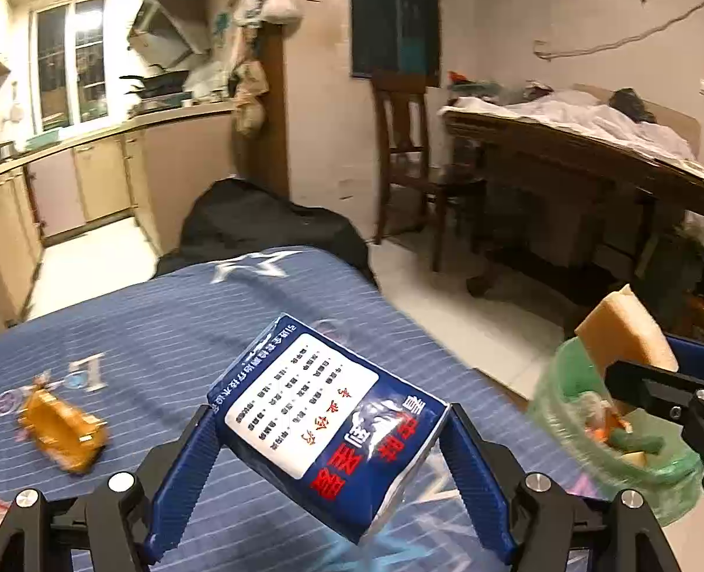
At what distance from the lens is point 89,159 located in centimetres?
220.6

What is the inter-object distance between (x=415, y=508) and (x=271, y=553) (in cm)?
9.8

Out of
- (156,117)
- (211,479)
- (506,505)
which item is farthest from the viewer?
(156,117)

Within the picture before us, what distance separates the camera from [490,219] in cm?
174.8

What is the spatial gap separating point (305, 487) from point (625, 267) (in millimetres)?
1962

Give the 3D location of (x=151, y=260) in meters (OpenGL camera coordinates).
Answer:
(-1.125, 0.161, -1.800)

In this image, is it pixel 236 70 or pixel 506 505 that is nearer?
pixel 506 505

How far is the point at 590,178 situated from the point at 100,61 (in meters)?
3.780

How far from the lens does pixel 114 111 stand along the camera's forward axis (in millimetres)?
2548

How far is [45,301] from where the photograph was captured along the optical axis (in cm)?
143.3

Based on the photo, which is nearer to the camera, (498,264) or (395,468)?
(395,468)

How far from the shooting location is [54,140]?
2.064 m

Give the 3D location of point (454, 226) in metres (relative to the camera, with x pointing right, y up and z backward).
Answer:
(0.645, 0.381, -2.185)

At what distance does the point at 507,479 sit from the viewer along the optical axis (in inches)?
2.88

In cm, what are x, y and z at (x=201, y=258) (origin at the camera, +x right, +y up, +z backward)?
(-52.1, 10.2, -117.4)

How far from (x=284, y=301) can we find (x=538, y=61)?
210.7 centimetres

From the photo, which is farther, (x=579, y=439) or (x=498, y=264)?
(x=498, y=264)

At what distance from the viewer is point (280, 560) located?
167 mm

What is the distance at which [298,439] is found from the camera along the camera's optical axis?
96 mm

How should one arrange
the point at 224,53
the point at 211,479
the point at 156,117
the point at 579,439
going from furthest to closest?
the point at 224,53
the point at 156,117
the point at 579,439
the point at 211,479

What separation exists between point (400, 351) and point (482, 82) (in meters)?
2.050

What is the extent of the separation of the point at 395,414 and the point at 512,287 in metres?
1.594

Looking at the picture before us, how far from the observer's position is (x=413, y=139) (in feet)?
6.102
